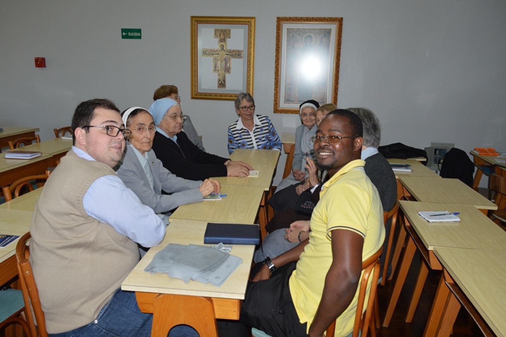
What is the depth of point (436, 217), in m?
2.256
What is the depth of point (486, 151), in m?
4.766
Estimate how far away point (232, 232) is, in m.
1.760
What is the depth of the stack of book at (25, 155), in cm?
352.9
